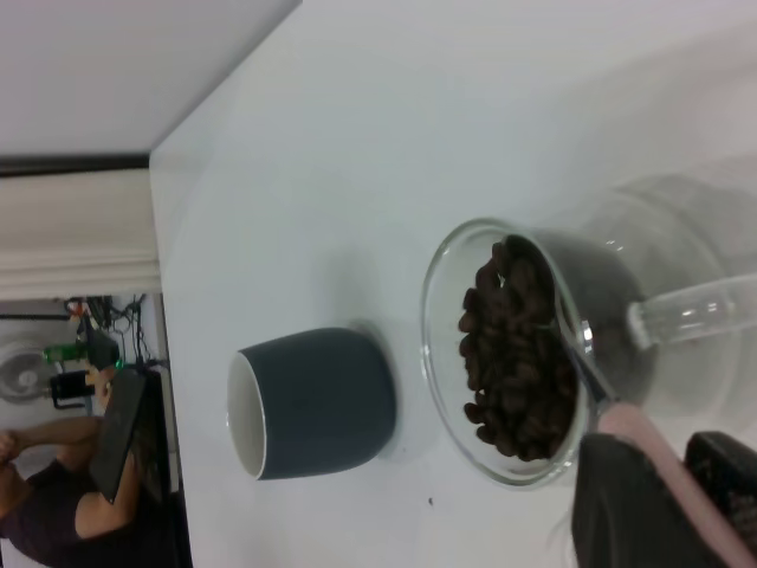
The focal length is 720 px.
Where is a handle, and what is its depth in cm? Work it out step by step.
Position in the image: (718, 307)
Edges: (690, 288), (700, 338)
Span in the image = √((700 − 690)² + (338 − 288)²) = 51 px
Actual span ≈ 1.7 cm
Depth = focal length × actual span / span in the image = 720 × 1.7 / 51 = 24.0 cm
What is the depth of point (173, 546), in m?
2.046
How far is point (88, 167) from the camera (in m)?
1.036
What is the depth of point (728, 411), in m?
0.248
